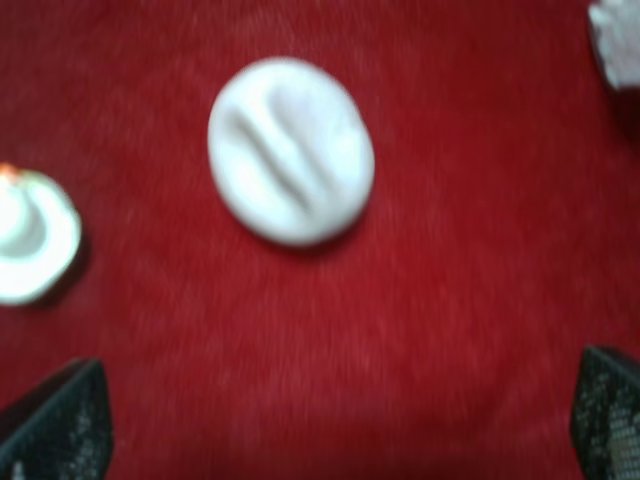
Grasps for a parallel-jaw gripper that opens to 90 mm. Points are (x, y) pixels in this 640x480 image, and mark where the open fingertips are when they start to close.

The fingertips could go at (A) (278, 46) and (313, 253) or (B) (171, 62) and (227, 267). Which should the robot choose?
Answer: A

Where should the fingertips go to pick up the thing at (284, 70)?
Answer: [[194, 199], [386, 109]]

